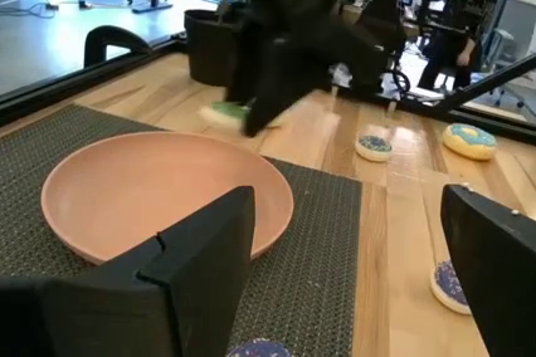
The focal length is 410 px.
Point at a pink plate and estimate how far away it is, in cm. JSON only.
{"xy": [150, 200], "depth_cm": 34.8}
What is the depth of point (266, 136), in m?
0.53
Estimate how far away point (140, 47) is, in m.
0.66
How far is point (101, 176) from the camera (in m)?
0.35
